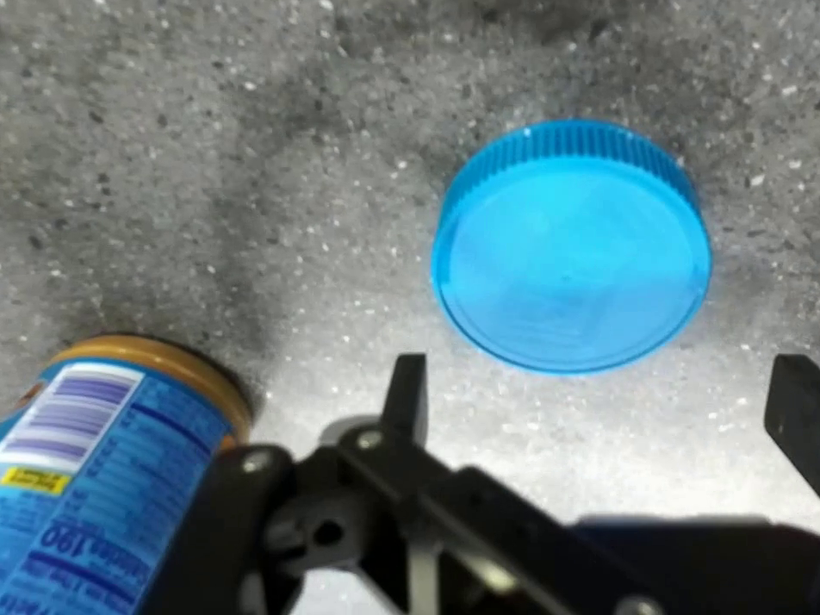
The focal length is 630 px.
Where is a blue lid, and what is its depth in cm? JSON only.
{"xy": [572, 262], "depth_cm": 14.7}
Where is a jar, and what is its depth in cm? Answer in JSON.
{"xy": [92, 486], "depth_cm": 17.3}
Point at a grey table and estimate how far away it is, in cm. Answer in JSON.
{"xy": [179, 166], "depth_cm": 17.1}
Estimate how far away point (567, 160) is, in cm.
13.1
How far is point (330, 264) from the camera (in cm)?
19.0
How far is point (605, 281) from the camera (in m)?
0.149
